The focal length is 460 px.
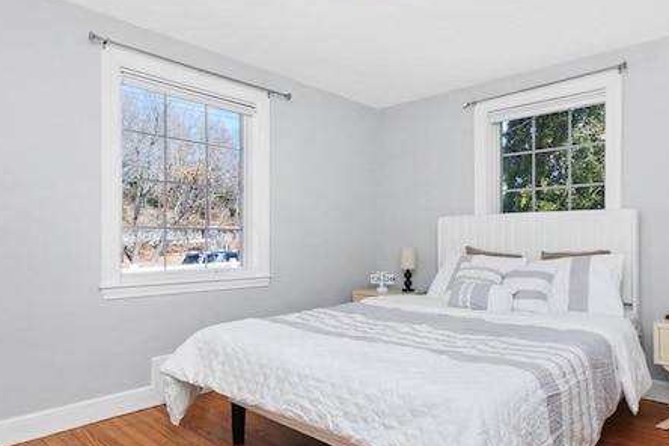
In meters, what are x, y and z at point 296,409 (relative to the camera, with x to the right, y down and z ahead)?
(-0.15, 0.75, 1.90)

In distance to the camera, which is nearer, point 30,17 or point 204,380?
point 204,380

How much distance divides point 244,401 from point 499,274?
73.6 inches

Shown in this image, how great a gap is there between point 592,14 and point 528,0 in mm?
463

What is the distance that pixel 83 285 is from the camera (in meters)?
2.99

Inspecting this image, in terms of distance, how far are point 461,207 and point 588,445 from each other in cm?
256

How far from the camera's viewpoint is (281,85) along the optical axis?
4.05 m

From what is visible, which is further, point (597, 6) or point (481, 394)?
point (597, 6)

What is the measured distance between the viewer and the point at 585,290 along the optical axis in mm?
2758

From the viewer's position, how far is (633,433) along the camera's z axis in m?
2.43

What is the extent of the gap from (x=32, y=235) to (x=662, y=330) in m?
3.58

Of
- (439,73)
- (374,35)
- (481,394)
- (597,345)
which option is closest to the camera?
(481,394)

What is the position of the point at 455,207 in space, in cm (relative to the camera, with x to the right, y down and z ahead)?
(112, -14, 414)

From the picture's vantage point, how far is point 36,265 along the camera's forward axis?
2832 millimetres

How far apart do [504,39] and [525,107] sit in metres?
0.75

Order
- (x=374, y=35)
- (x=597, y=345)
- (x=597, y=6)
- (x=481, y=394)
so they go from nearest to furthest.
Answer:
1. (x=481, y=394)
2. (x=597, y=345)
3. (x=597, y=6)
4. (x=374, y=35)

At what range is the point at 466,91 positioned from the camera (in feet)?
13.4

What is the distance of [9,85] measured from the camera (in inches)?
110

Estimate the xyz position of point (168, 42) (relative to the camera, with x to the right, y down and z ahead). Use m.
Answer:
(-1.12, -1.24, 3.39)

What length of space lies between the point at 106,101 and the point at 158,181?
62 cm

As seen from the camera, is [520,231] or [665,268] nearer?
[665,268]

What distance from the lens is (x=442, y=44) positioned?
128 inches

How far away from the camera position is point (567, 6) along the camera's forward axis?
2638mm
